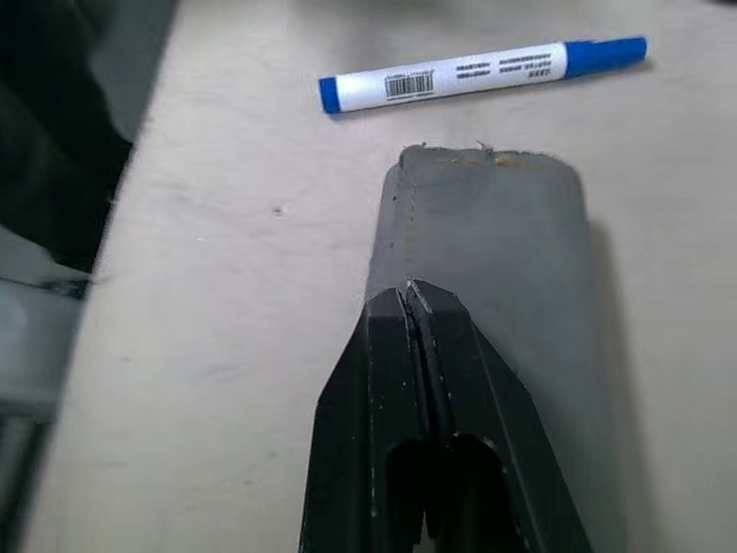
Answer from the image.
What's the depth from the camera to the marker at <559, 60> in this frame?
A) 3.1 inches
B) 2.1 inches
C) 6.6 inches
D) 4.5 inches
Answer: C
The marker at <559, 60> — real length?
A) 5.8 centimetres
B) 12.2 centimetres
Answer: B
